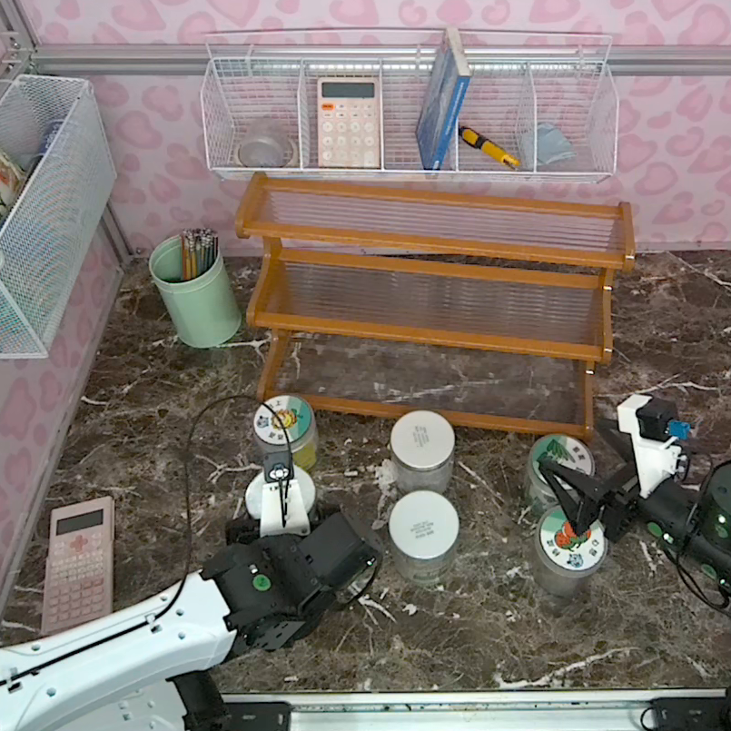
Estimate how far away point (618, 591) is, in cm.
85.5
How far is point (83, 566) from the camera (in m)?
0.862
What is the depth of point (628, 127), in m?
1.087
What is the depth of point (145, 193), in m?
1.178
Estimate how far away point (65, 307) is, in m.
0.866
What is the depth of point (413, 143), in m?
1.033
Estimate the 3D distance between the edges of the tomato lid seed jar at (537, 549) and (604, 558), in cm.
7.8
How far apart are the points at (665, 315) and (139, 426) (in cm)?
85.6
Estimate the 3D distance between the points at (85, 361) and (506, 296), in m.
0.716
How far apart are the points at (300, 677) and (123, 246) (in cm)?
80.7
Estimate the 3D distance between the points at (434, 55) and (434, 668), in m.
0.788
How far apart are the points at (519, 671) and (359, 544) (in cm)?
31.7
